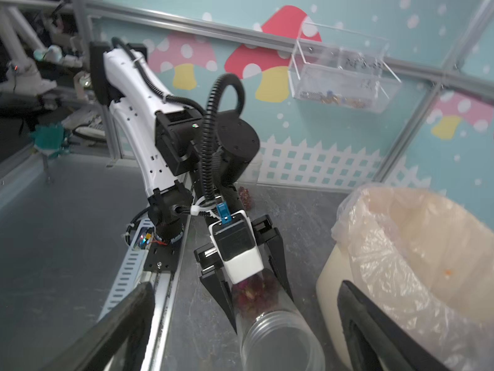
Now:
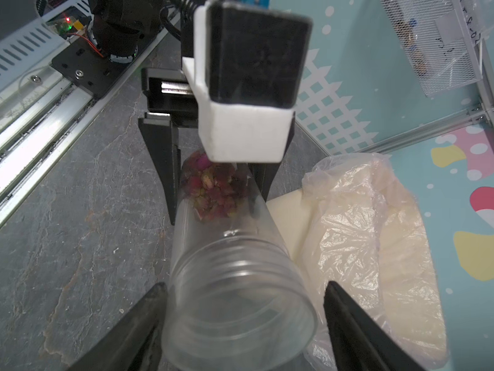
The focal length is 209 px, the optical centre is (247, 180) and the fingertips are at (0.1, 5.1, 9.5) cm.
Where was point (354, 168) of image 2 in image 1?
[352, 207]
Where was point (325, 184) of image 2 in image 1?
[343, 230]
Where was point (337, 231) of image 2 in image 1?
[367, 261]
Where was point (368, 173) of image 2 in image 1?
[363, 204]
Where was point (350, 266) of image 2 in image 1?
[391, 281]
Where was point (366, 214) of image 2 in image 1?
[378, 234]
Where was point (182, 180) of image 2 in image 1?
[233, 300]
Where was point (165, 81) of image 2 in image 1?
[206, 251]
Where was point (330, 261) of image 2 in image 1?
[376, 287]
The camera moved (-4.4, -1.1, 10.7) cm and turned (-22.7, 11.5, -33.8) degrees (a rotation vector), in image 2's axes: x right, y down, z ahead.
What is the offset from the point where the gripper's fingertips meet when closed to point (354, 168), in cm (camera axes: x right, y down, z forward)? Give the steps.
Match in image 1: (352, 207)
Lens distortion: small
With the camera's turn undone = (352, 207) rotated by (22.7, -11.5, 33.8) degrees = (297, 167)
Parallax in x = 297 - 354 = -57 px
Pixels from centre = 297 - 247 = 50 px
Depth = (focal length * move right - pixels from centre * move ahead) / parallax = (209 * (-4.4) - 50 * 10.7) / (-57) = (-919.6 - 535) / (-57) = -1454.6 / (-57) = 25.5 cm
Right of the camera ~ 13.0 cm
Down from the camera ~ -1.3 cm
From the fingertips = (right, down, depth) - fingertips = (13.0, -1.3, 25.5) - (0.1, 5.1, 9.5) = (12.9, -6.4, 16.0) cm
Between the fingers? no
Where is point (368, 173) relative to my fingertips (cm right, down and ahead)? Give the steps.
Match in image 1: (363, 204)
Lens distortion: small
With the camera's turn undone = (363, 204) rotated by (22.7, -11.5, 33.8) degrees = (307, 170)
Parallax in x = 307 - 368 = -61 px
Pixels from centre = 307 - 247 = 60 px
Depth = (focal length * move right - pixels from centre * move ahead) / parallax = (209 * (-4.4) - 60 * 10.7) / (-61) = (-919.6 - 642) / (-61) = -1561.6 / (-61) = 25.6 cm
Right of the camera = (x - centre x) * depth / focal length = (368 - 247) * 25.6 / 209 = 14.8 cm
Down from the camera = (y - centre y) * depth / focal length = (173 - 180) * 25.6 / 209 = -0.9 cm
From the fingertips = (right, down, depth) - fingertips = (14.8, -0.9, 25.6) - (0.1, 5.1, 9.5) = (14.7, -6.0, 16.1) cm
Between the fingers? no
